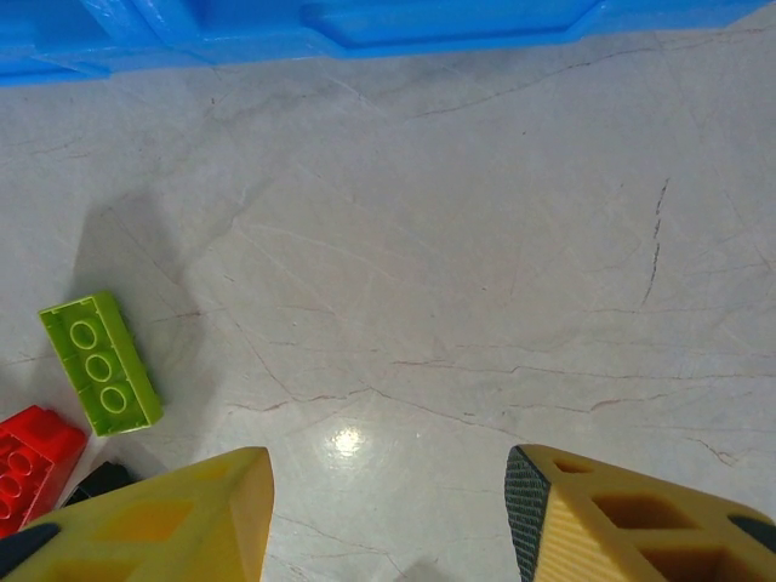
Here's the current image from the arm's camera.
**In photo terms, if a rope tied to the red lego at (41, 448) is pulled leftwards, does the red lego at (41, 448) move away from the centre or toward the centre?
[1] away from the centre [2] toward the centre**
1

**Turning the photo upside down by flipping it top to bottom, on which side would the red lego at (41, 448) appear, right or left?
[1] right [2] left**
2

